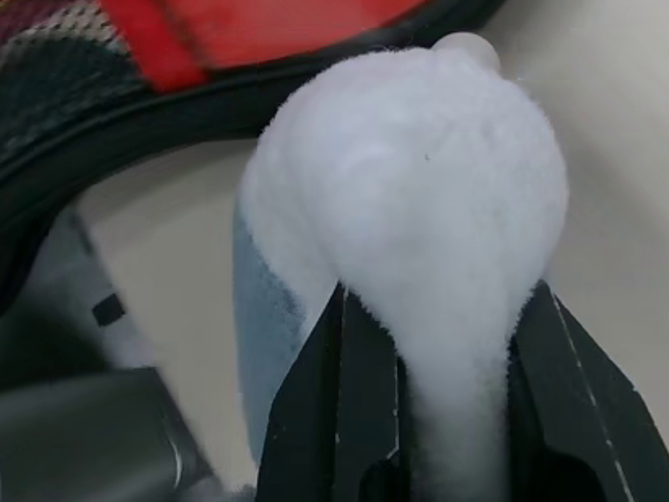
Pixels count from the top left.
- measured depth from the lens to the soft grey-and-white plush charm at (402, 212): 7 centimetres.
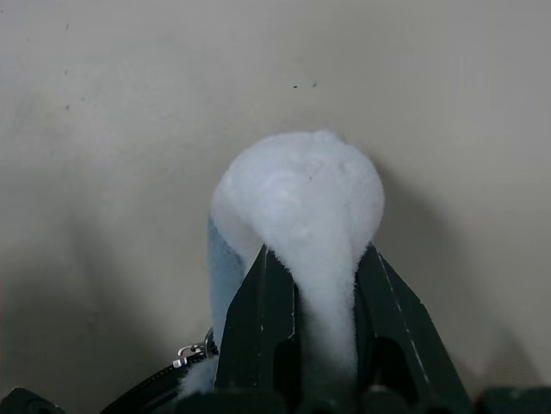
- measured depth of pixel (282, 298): 6 centimetres.
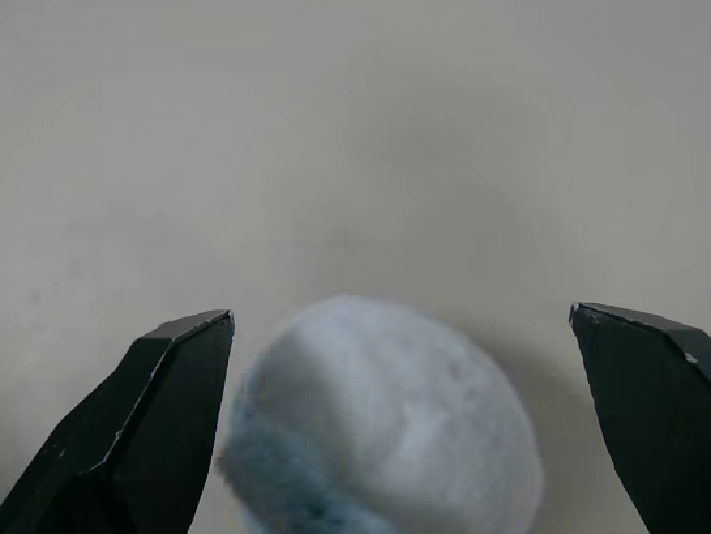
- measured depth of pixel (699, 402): 7 centimetres.
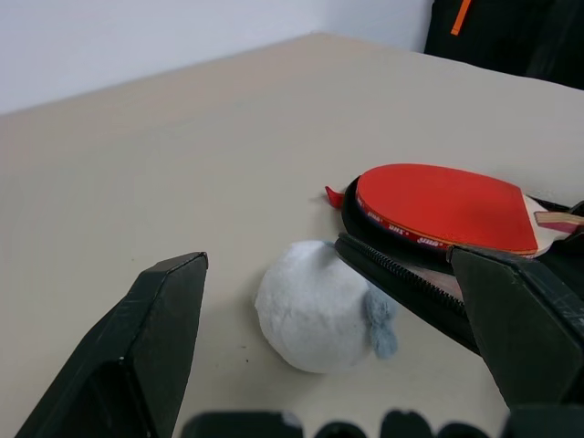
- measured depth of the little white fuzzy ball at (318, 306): 16 centimetres.
